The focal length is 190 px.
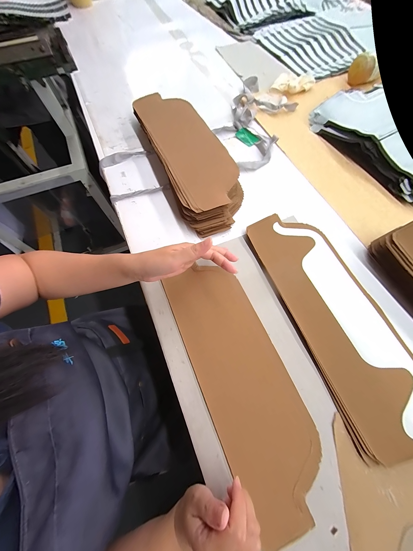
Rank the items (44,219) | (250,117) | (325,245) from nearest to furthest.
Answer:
1. (325,245)
2. (250,117)
3. (44,219)

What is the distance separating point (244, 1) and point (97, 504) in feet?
4.814

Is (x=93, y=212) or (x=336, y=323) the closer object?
(x=336, y=323)

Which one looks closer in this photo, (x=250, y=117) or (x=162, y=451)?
(x=162, y=451)

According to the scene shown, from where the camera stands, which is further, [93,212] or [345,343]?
[93,212]

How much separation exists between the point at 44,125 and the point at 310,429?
3.861 feet

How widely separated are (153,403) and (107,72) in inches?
48.28

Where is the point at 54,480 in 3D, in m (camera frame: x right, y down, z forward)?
(-0.148, 0.198, 0.186)

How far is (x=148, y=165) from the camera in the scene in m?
0.490

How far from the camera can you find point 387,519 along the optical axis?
9.57 inches

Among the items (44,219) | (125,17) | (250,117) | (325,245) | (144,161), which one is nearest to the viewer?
(325,245)

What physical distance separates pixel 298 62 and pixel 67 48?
713mm

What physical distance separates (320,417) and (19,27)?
1.086m

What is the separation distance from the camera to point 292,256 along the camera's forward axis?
37.8cm

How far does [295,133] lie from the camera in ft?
1.807

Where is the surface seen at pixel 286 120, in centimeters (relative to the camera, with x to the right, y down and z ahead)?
(23.8, -45.9, 57.0)

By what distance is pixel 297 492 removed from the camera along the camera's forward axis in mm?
257

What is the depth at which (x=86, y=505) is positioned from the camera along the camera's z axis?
0.200 meters

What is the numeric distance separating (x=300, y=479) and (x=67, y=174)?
0.927 metres

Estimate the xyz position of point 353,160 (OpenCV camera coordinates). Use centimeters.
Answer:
(37.6, -29.4, 49.1)

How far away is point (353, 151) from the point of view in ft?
1.602

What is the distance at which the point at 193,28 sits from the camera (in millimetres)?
827

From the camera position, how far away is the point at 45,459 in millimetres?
183
